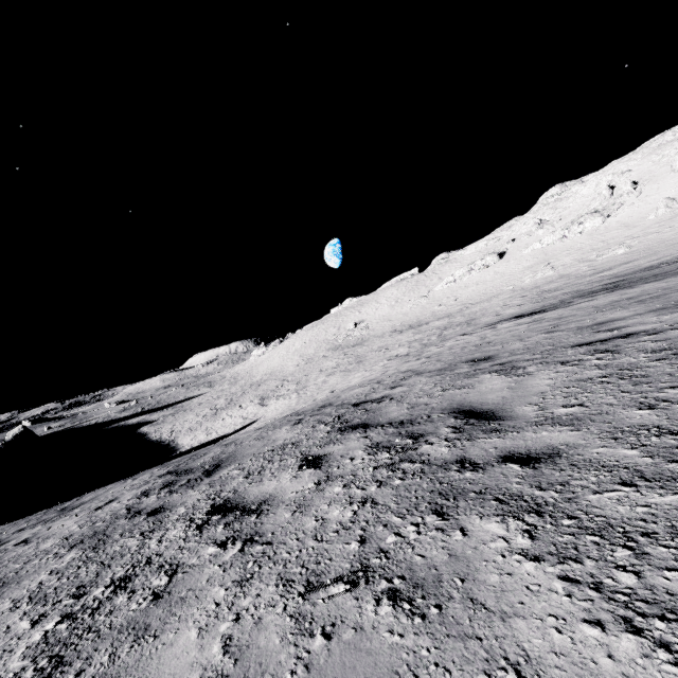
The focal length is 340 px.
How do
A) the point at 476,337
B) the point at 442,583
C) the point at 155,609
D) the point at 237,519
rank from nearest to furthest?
1. the point at 442,583
2. the point at 155,609
3. the point at 237,519
4. the point at 476,337

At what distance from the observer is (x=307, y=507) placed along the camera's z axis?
2.73 meters

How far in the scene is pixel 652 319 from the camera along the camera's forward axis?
5.77 m

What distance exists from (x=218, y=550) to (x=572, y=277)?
134 ft

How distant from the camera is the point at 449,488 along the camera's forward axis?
235 centimetres

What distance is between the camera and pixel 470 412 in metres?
3.95

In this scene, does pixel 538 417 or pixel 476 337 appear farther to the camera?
pixel 476 337

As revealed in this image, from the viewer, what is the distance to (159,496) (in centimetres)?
485

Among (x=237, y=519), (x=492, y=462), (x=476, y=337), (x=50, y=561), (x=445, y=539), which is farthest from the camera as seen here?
(x=476, y=337)

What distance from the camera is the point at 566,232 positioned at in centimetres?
4844

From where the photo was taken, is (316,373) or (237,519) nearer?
(237,519)

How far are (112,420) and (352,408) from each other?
3327 inches

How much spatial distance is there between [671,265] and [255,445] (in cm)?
2379

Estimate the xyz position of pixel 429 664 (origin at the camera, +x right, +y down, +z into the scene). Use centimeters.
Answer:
(32, 114, 119)

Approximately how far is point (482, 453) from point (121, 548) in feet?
11.4

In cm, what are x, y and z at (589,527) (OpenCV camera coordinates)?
(118, 89, 160)

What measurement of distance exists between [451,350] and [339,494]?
11.2 metres

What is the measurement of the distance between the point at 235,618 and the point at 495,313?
107 feet

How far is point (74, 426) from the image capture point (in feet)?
251

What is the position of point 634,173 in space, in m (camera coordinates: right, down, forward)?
(43.68, -24.54, 50.19)

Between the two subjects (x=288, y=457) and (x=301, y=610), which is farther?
(x=288, y=457)

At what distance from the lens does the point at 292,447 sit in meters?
5.07

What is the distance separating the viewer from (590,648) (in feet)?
3.54
